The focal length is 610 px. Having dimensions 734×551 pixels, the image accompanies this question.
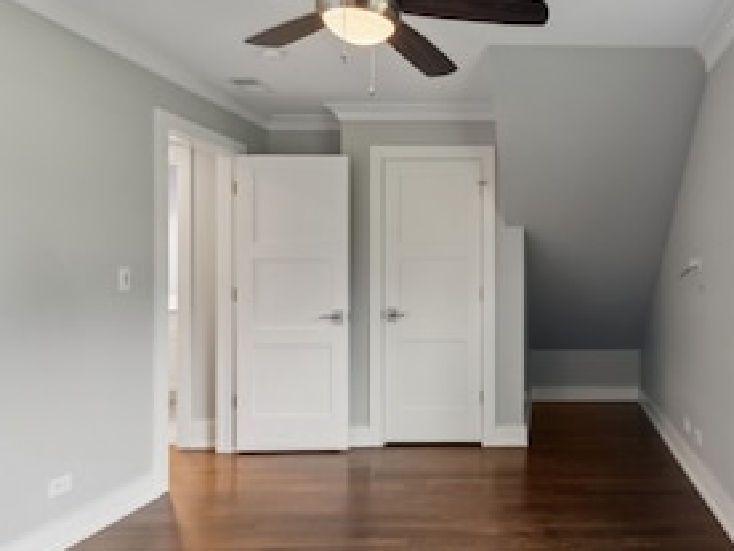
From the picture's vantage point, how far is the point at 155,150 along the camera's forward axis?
145 inches

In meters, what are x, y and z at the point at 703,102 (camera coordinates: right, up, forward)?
(1.79, 0.92, 2.92)

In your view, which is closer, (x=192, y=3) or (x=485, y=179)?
(x=192, y=3)

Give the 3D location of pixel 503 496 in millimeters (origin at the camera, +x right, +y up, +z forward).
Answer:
(765, -1192, 3172)

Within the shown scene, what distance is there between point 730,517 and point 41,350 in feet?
9.95

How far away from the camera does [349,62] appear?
3472 mm

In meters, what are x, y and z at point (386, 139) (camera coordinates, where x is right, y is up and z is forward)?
(0.21, 0.91, 4.28)

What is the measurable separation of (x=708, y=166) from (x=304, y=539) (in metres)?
2.65

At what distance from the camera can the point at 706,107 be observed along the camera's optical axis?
2.87 meters

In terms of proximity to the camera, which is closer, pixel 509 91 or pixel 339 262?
pixel 509 91

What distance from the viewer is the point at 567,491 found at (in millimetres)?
3142

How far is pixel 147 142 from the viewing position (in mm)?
3639

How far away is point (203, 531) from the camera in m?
3.11

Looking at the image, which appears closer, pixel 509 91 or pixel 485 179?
pixel 509 91

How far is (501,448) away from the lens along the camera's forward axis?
13.4 ft

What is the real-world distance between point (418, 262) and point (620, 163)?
60.0 inches

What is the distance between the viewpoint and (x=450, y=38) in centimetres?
301

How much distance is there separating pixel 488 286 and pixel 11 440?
261 cm

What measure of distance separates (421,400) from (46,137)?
2546 millimetres

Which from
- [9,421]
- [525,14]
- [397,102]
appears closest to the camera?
[525,14]

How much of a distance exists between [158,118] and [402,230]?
1.54 m

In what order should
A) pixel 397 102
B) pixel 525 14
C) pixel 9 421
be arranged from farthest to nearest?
pixel 397 102 → pixel 9 421 → pixel 525 14

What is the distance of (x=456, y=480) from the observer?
3.50 m
